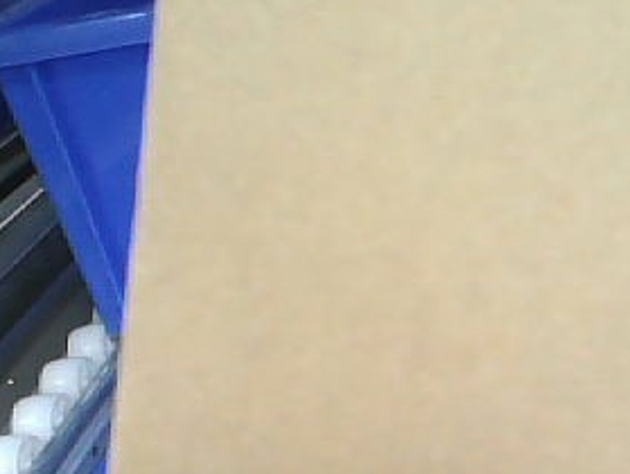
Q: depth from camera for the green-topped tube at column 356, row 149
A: Not in the image.
Q: Give the pixel coordinates of any box.
A: column 403, row 312
Q: In this picture, how far from the camera is the blue bin?
A: Roughly 56.5 cm.
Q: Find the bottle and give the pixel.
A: Bottle not found.
